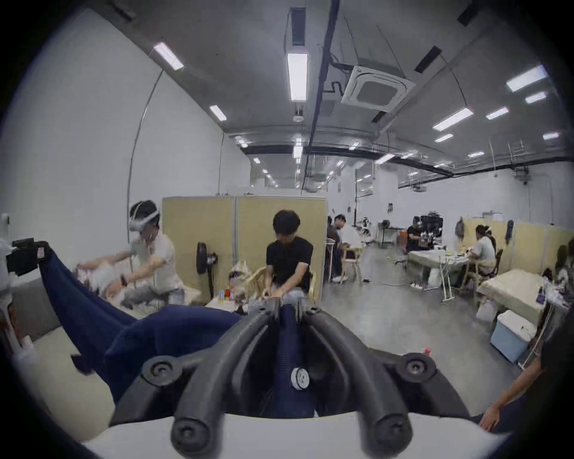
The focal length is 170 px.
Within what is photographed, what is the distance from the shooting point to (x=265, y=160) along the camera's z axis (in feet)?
22.154

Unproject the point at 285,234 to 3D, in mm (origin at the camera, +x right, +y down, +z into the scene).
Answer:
(-11, 35, 1318)

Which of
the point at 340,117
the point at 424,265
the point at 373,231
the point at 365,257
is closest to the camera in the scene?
the point at 424,265

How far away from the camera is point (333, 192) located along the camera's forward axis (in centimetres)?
699.0

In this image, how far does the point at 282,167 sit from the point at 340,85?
4.589 m

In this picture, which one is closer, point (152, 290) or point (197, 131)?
point (152, 290)

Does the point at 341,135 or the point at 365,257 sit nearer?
the point at 365,257

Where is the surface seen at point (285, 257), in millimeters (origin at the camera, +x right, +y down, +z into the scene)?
(-15, 236, 1431)

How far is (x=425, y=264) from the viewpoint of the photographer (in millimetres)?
2650

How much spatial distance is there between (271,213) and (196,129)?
7.058ft

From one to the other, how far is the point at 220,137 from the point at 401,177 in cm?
760.9

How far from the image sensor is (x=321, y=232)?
1678 millimetres

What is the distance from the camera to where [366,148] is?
20.560 ft

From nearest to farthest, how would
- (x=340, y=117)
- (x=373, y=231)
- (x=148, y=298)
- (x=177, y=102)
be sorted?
1. (x=148, y=298)
2. (x=177, y=102)
3. (x=340, y=117)
4. (x=373, y=231)

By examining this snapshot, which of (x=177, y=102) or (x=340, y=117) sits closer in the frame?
(x=177, y=102)

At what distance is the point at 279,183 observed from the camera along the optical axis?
6.958 meters

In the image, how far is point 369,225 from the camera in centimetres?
687.1

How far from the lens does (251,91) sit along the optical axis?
14.124 feet

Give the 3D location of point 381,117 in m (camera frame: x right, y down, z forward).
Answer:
(3.799, -4.521, 5.190)

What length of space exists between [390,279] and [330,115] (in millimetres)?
6265

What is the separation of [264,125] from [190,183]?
215.52 inches

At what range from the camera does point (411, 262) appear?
318.4 centimetres

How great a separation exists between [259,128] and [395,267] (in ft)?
23.387
